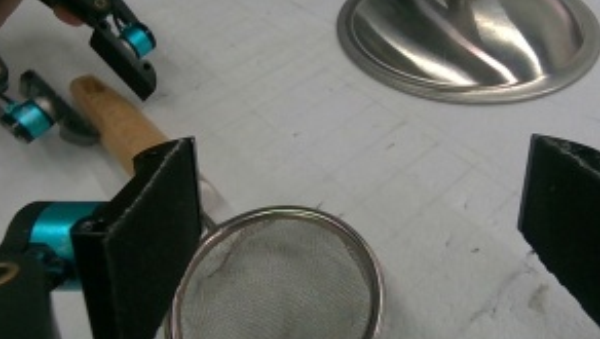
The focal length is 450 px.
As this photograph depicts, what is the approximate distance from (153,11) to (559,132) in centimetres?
26.3

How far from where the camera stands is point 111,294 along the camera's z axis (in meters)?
0.07

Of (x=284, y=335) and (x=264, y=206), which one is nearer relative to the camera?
(x=284, y=335)

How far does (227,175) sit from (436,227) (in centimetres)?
9.1

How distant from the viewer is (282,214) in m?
0.17

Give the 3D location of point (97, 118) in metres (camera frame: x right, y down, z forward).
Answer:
(-0.095, -0.024, 0.212)

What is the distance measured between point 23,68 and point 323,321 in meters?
0.24

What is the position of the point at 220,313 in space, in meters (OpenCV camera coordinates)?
(-0.027, 0.050, 0.158)

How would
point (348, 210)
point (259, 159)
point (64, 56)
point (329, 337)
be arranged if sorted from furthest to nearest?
point (64, 56) → point (259, 159) → point (348, 210) → point (329, 337)

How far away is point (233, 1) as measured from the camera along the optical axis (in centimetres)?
30.4

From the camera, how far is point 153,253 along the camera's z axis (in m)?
0.08

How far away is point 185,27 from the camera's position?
28.8 cm

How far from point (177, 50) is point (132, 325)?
227mm

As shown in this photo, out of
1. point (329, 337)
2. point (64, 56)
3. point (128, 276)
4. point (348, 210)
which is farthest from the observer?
point (64, 56)

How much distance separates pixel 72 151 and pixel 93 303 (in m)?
0.18

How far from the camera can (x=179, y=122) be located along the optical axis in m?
0.23

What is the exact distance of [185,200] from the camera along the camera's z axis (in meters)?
0.09

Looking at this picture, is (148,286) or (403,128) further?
(403,128)

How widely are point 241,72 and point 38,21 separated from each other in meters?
0.17

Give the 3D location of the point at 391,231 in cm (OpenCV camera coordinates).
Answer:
(3.5, 2.3, 17.1)

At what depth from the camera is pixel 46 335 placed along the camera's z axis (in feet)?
0.17

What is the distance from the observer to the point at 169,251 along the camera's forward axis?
84mm

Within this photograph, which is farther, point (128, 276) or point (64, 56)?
point (64, 56)
